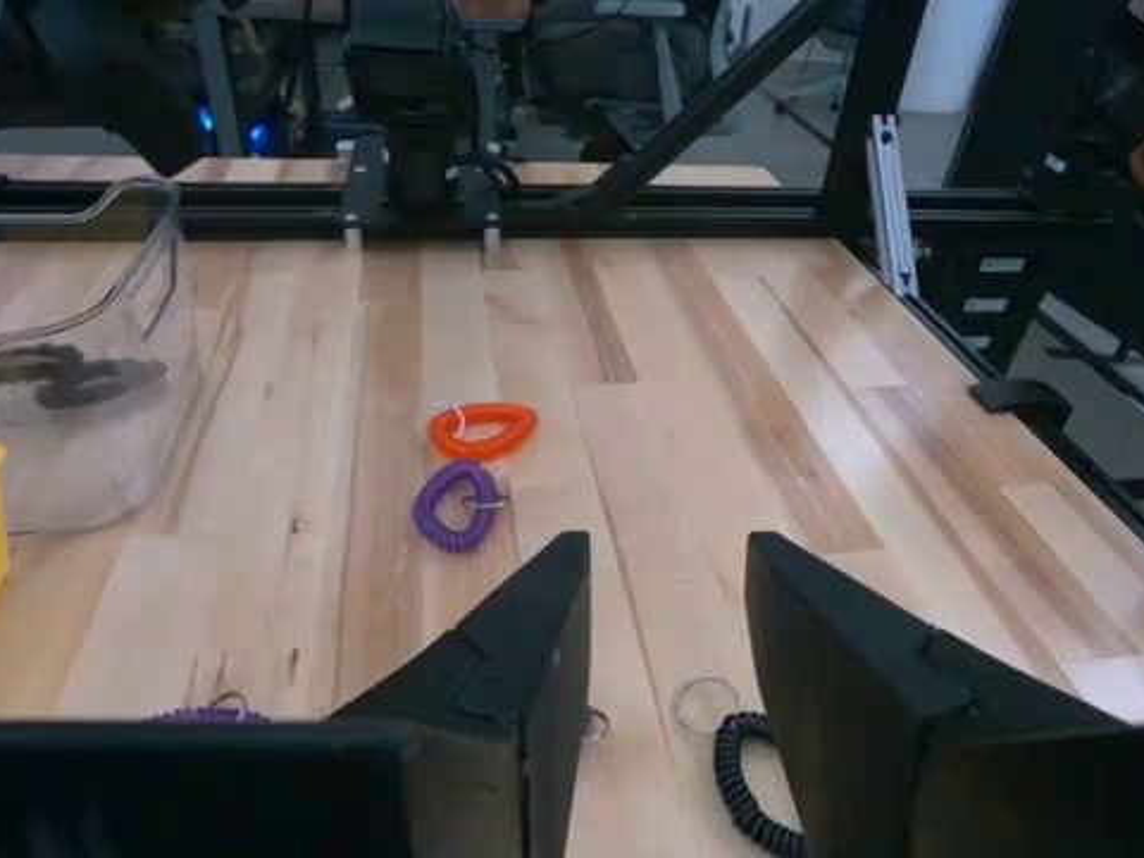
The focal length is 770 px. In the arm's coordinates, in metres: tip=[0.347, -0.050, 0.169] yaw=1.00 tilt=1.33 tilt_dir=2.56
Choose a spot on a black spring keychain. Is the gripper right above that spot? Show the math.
Black spring keychain: pixel (744, 725)
Going straight down, the gripper lands: below the picture
Error right in the picture ≈ 0.048 m
Error up in the picture ≈ 0.102 m
Picture right, in the arm's axes = (cos(yaw), sin(yaw)) = (cos(1.00), sin(1.00)) = (0.540, 0.841)
Picture up, in the arm's axes = (-sin(yaw), cos(yaw)) = (-0.841, 0.540)
Move = error right × picture right + error up × picture up = 0.048 × (0.540, 0.841) + 0.102 × (-0.841, 0.540) = (-0.060, 0.095) m
Target = tip + move = (0.347, -0.050) + (-0.060, 0.095) = (0.287, 0.045) m
Distance to move = √((-0.060)² + 0.095²) = 0.112 m
Lined up (within 0.02 m)? 0.112 ≥ 0.02, so no
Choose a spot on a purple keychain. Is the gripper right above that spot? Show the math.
Purple keychain: pixel (451, 539)
Going straight down, the gripper lands: below the picture
Error right in the picture ≈ -0.078 m
Error up in the picture ≈ 0.191 m
Picture right, in the arm's axes = (cos(yaw), sin(yaw)) = (cos(1.00), sin(1.00)) = (0.540, 0.841)
Picture up, in the arm's axes = (-sin(yaw), cos(yaw)) = (-0.841, 0.540)
Move = error right × picture right + error up × picture up = -0.078 × (0.540, 0.841) + 0.191 × (-0.841, 0.540) = (-0.203, 0.038) m
Target = tip + move = (0.347, -0.050) + (-0.203, 0.038) = (0.144, -0.012) m
Distance to move = √((-0.203)² + 0.038²) = 0.207 m
Lined up (within 0.02 m)? 0.207 ≥ 0.02, so no
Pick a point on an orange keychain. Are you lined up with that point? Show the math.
Orange keychain: pixel (511, 415)
Going straight down, the gripper lands: below the picture
Error right in the picture ≈ -0.059 m
Error up in the picture ≈ 0.290 m
Picture right, in the arm's axes = (cos(yaw), sin(yaw)) = (cos(1.00), sin(1.00)) = (0.540, 0.841)
Picture up, in the arm's axes = (-sin(yaw), cos(yaw)) = (-0.841, 0.540)
Move = error right × picture right + error up × picture up = -0.059 × (0.540, 0.841) + 0.290 × (-0.841, 0.540) = (-0.276, 0.107) m
Target = tip + move = (0.347, -0.050) + (-0.276, 0.107) = (0.071, 0.057) m
Distance to move = √((-0.276)² + 0.107²) = 0.296 m
Lined up (within 0.02 m)? 0.296 ≥ 0.02, so no
